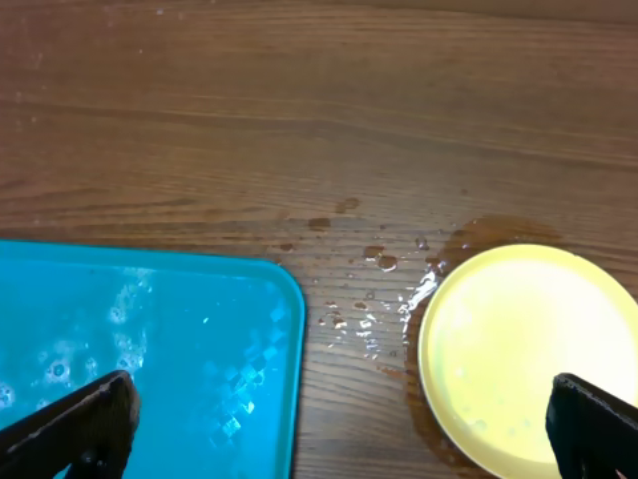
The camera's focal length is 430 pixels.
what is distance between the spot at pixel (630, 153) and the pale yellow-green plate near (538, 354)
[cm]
21.9 centimetres

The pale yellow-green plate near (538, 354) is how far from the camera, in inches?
13.8 inches

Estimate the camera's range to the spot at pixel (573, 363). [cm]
34.4 centimetres

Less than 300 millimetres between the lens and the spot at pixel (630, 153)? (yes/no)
no

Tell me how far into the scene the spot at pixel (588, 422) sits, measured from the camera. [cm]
7.7 centimetres

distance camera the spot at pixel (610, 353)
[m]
0.339 metres

